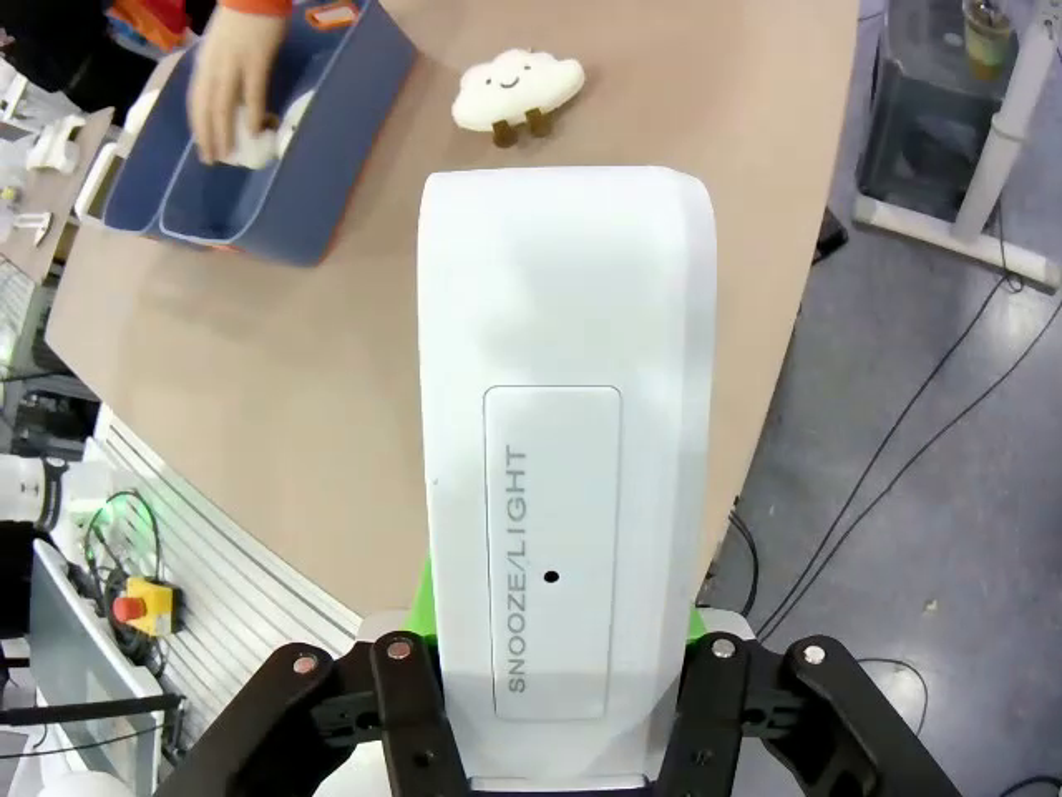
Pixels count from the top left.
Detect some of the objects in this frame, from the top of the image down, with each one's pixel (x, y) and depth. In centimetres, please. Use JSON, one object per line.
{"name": "white cloud plush toy", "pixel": [518, 87], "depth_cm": 41.4}
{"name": "blue storage bin", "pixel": [289, 210], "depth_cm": 45.7}

